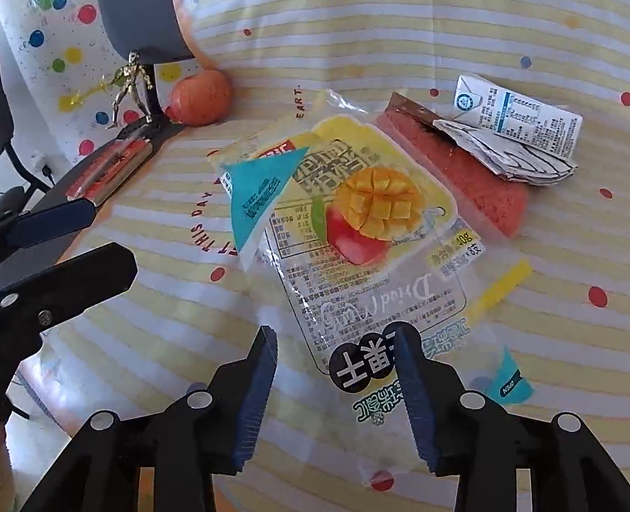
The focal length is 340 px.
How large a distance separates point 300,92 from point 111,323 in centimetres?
29.6

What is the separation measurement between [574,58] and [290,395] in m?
0.357

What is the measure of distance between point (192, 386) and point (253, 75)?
34.2 cm

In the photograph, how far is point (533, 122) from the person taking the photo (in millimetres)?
205

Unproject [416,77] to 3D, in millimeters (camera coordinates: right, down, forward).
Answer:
(98, -176, 288)

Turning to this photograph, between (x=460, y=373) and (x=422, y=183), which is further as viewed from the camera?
(x=422, y=183)

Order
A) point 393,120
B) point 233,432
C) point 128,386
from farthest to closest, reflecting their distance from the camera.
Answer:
point 393,120 > point 128,386 > point 233,432

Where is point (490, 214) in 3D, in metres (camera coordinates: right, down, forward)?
(0.098, -0.023, 0.171)

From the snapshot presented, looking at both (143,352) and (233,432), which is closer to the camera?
(233,432)

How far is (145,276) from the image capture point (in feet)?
0.715

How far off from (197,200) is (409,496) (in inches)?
9.78

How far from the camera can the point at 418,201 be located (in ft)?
0.538

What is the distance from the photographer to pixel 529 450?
2.33 inches

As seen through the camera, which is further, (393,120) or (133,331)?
(393,120)

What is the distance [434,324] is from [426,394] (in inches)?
2.86

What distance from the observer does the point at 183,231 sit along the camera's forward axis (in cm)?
23.8

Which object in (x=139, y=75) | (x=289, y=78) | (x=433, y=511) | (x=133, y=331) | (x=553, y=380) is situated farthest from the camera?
(x=139, y=75)

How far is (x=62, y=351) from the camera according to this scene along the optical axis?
19.2 cm

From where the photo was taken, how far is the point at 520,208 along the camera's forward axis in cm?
16.8

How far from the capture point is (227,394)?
0.082 m

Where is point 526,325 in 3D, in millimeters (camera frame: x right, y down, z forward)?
(109, 36, 148)

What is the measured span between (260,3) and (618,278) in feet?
1.263

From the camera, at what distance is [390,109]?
0.228 m
